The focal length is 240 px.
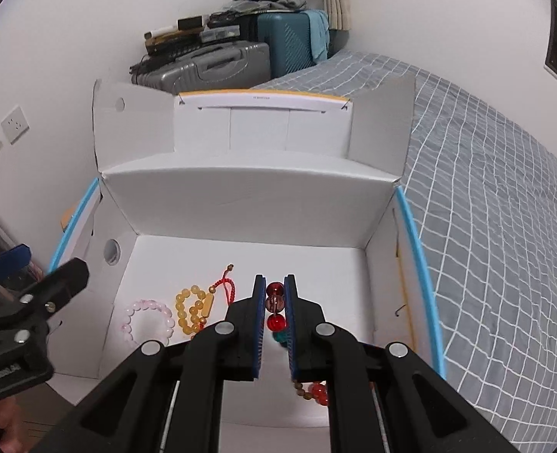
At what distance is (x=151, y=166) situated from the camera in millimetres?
217

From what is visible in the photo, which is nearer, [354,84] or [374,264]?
[374,264]

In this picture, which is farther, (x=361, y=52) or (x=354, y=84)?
(x=361, y=52)

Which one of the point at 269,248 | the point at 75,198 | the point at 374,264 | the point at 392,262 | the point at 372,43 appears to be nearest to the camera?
the point at 392,262

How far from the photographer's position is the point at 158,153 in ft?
1.186

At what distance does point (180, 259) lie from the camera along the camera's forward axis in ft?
0.950

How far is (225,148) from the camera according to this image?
0.427 m

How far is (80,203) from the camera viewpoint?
190 mm

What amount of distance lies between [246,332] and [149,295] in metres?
0.241

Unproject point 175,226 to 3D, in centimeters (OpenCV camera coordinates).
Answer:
(-13.5, 0.1, 28.9)

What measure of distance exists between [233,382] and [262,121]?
1.346 ft

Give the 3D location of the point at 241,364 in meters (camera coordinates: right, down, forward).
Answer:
(-0.011, 0.042, 0.062)

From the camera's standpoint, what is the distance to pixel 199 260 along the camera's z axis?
0.289 meters

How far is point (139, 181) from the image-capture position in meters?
0.228

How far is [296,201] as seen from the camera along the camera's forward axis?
244mm

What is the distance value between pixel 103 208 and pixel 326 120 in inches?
15.35

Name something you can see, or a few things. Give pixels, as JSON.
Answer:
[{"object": "grey checked bedspread", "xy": [501, 204]}, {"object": "multicoloured bead bracelet", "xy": [275, 304]}]

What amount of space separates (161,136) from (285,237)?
11.39 inches
